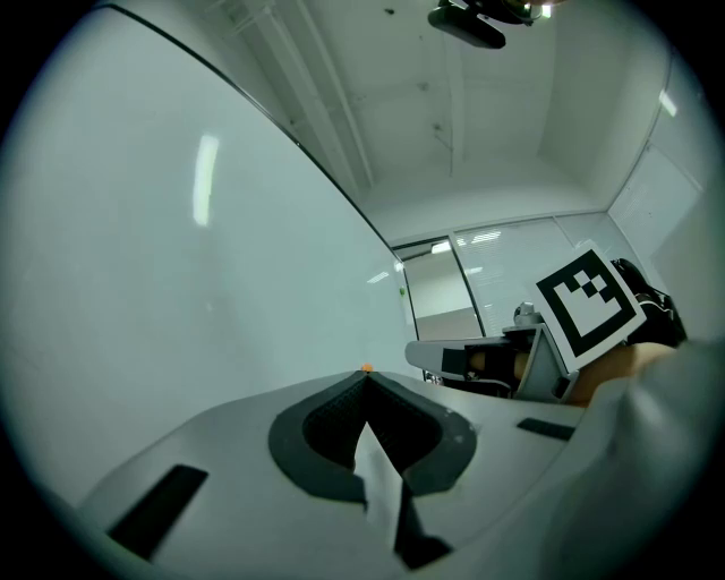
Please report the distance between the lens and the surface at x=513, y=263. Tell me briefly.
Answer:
Maybe 114.6 cm.
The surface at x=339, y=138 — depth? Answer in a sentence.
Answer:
The camera is 150.1 cm from the surface at x=339, y=138.
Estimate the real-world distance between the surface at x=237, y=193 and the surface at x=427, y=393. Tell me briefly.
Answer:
Roughly 23.2 cm.
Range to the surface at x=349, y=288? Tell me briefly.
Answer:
Close to 28.8 cm.
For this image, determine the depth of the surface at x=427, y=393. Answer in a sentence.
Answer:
The surface at x=427, y=393 sits about 7.3 cm away.
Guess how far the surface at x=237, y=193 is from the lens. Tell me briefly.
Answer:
14.0 cm, roughly.
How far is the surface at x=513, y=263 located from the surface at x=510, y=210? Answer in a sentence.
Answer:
It's about 65.1 cm.
